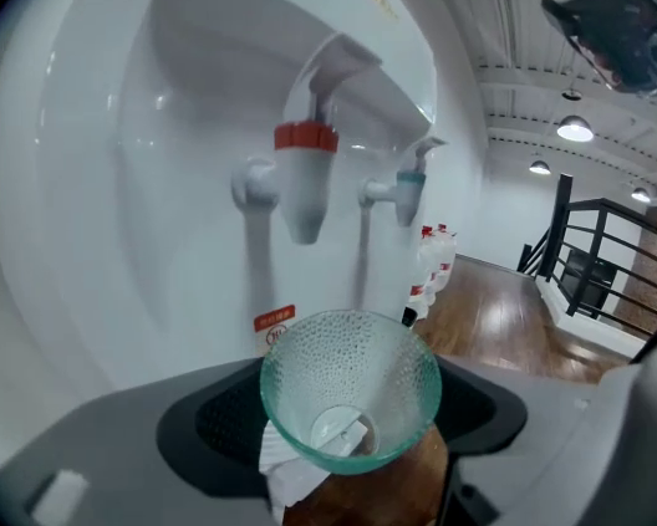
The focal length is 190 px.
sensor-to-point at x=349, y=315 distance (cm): 9.5
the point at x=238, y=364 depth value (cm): 7.8
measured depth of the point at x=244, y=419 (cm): 6.4
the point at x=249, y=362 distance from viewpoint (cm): 8.1
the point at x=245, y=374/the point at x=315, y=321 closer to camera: point at x=245, y=374
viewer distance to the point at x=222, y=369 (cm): 7.1
